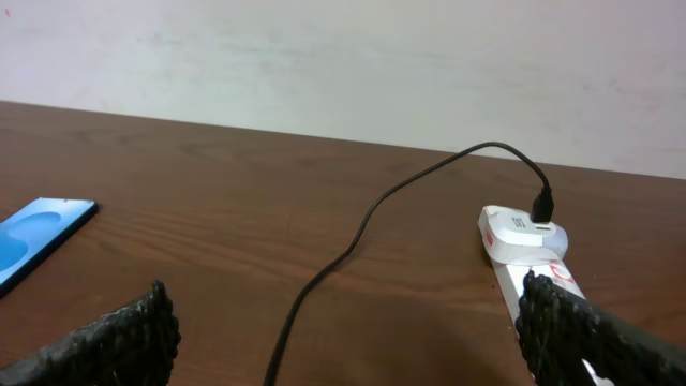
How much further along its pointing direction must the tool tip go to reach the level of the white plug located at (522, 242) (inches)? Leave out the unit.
7.6
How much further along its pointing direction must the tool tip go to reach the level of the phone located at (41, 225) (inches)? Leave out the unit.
9.4
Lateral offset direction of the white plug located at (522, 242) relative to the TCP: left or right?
right
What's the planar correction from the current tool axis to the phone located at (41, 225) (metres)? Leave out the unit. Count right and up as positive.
(-0.313, -0.111)
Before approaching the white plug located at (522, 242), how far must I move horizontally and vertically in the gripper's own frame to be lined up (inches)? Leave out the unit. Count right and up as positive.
(6.4, -3.9)
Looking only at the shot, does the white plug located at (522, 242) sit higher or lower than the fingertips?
higher
